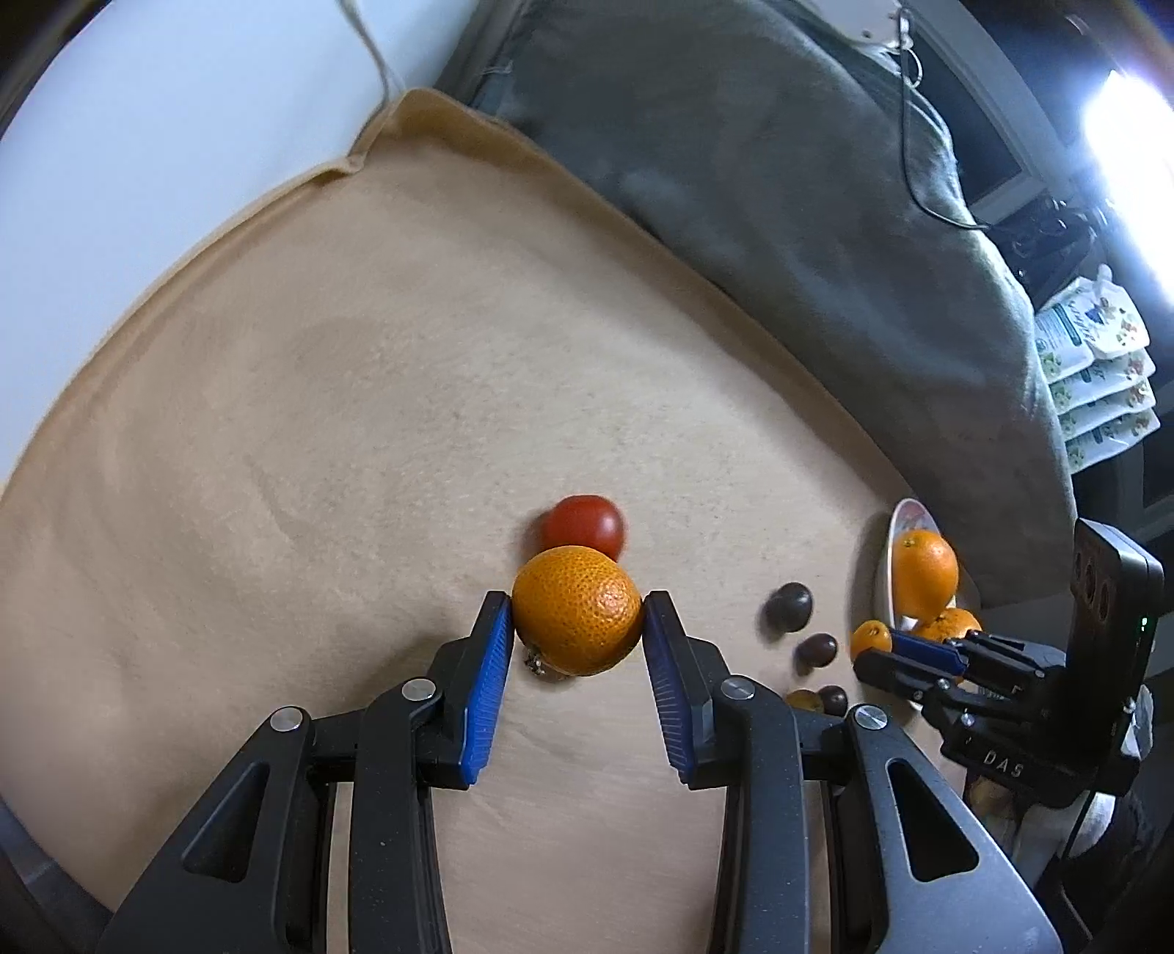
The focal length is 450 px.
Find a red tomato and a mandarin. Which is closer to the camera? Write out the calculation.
Red tomato: pixel (585, 523), depth ≈ 16.5 cm
Mandarin: pixel (577, 621), depth ≈ 10.4 cm
Comparison: 10.4 < 16.5
Closer to the camera: mandarin
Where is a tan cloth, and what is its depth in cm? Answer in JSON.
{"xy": [331, 456], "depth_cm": 14.6}
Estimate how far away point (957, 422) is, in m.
0.26
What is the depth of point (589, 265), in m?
0.24
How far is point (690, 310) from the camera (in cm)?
27.2
